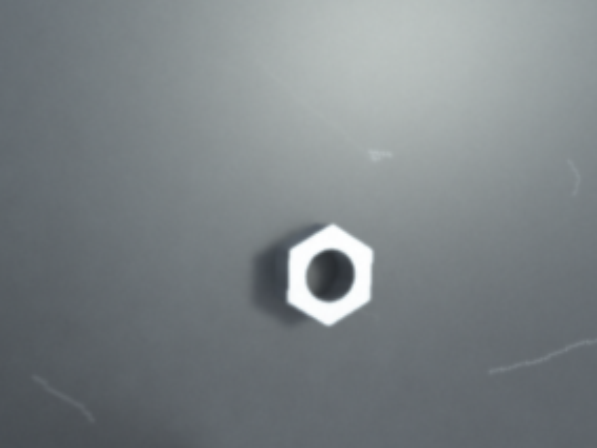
Work out how far the nut seen at (345, 280) is from the camera's viewpoint. Measure in cm. Leave out the unit.
10.8

Can you tell how far the spot at pixel (415, 192) is from the camera? Measure in cm. Leave out the unit.
11.3

What distance is the spot at pixel (177, 9) from the camera at? Measure in cm. Leave out the unit.
10.2

